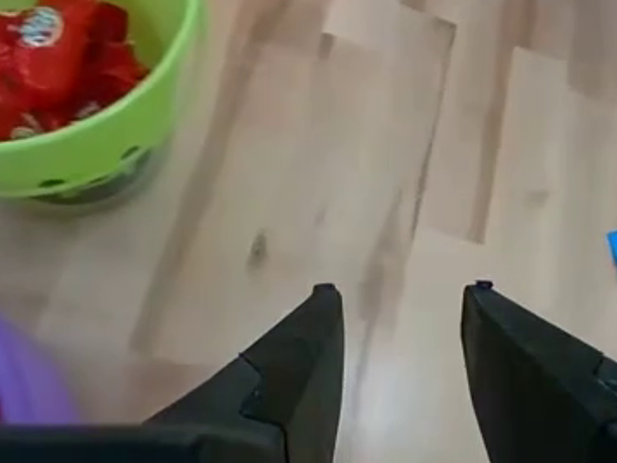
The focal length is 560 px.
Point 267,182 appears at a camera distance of 0.325 meters.
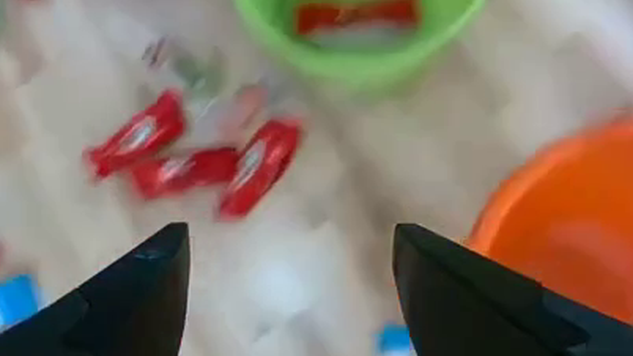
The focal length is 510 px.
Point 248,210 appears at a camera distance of 0.369 meters.
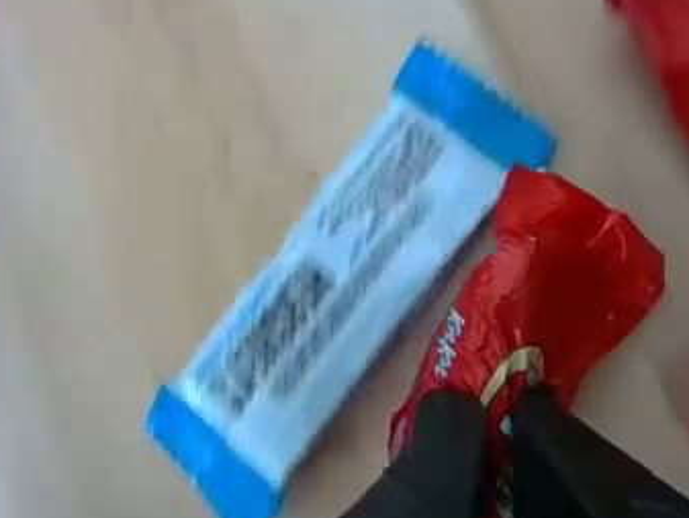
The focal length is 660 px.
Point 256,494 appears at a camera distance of 0.122 meters.
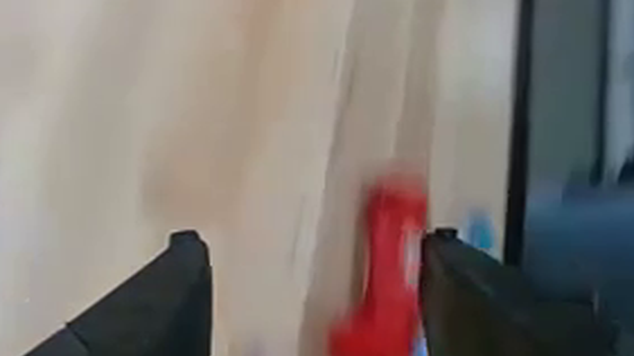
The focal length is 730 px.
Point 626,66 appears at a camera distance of 2.459 meters.
